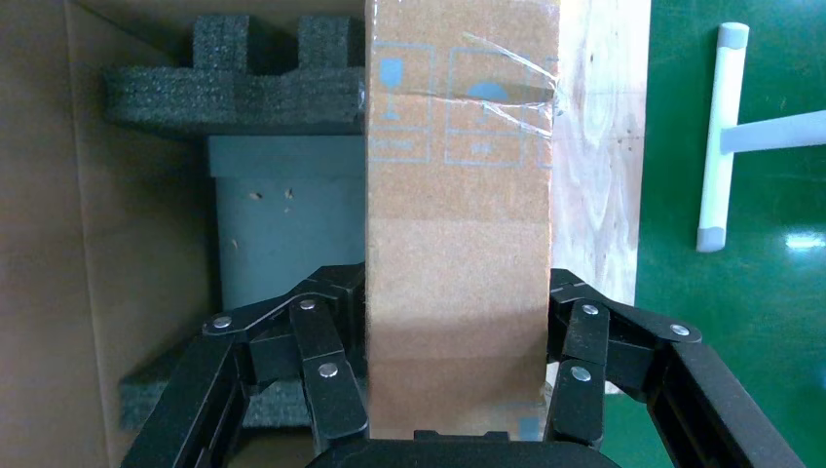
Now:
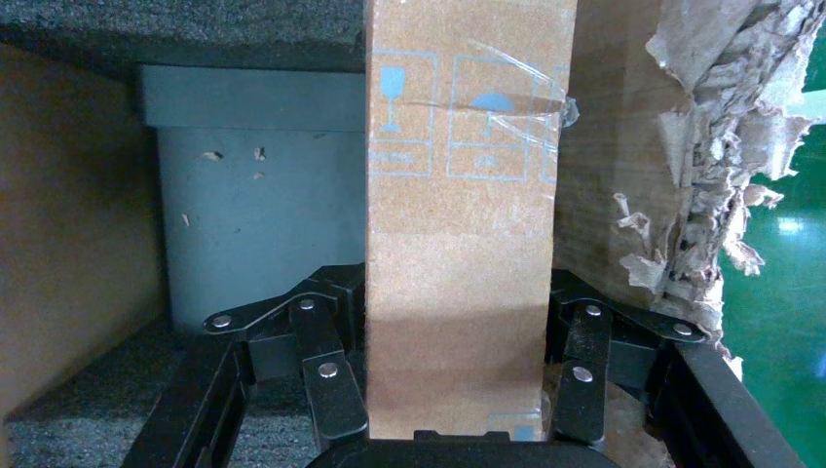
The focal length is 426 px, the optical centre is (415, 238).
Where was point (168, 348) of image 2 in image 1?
hidden
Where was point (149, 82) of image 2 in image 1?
[213, 147]
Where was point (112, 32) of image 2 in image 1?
[198, 121]
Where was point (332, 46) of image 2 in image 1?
[339, 123]
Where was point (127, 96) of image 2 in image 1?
[193, 153]
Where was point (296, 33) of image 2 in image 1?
[315, 117]
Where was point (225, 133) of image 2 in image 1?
[264, 179]
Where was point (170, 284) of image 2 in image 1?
[222, 293]
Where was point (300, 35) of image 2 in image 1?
[318, 118]
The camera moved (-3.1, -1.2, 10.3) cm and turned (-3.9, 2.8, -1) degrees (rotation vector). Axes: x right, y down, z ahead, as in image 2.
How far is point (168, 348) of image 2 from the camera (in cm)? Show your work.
In image 1: hidden, so can't triangulate
Depth ≈ 34.4 cm
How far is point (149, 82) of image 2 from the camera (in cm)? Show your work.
In image 1: (213, 147)
Lens distortion: small
Without the rotation = (213, 147) rotated by (3.9, -2.8, 1) degrees = (185, 110)
Shift in x = 185 − 149 = 36 px
Pixels from centre = 185 − 415 = -230 px
Depth = (focal length × move right − pixels from centre × move ahead) ÷ shift = (426 × (-3.1) − (-230) × 10.3) ÷ 36 = (-1320.6 − (-2369)) ÷ 36 = 1048.4 ÷ 36 = 29.1 cm
